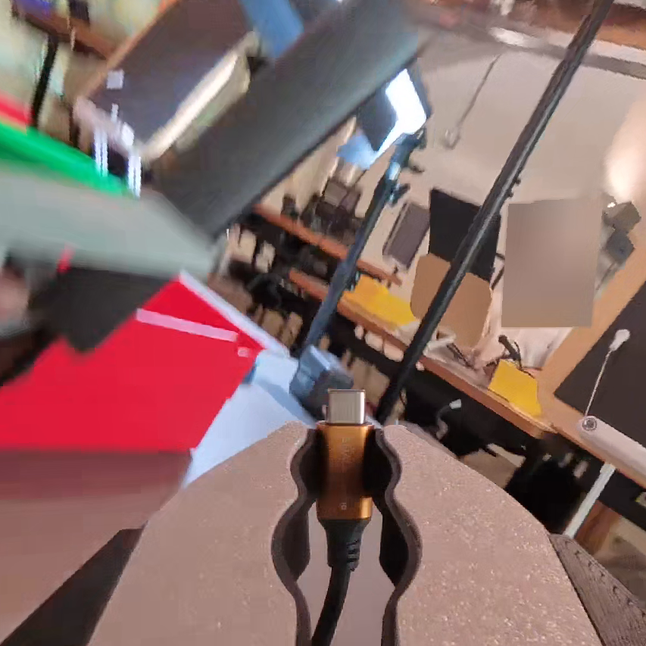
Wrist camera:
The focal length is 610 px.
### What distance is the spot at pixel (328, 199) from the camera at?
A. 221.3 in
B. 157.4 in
B. 157.4 in

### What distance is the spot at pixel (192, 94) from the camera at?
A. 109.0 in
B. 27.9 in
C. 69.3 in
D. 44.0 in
D. 44.0 in

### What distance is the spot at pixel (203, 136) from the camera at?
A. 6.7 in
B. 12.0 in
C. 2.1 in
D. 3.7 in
A. 6.7 in

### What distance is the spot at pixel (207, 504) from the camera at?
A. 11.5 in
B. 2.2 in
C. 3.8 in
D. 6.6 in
C. 3.8 in

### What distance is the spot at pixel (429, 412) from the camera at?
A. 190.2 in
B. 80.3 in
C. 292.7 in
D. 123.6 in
B. 80.3 in

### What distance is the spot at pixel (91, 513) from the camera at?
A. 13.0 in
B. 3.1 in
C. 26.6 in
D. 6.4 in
A. 13.0 in

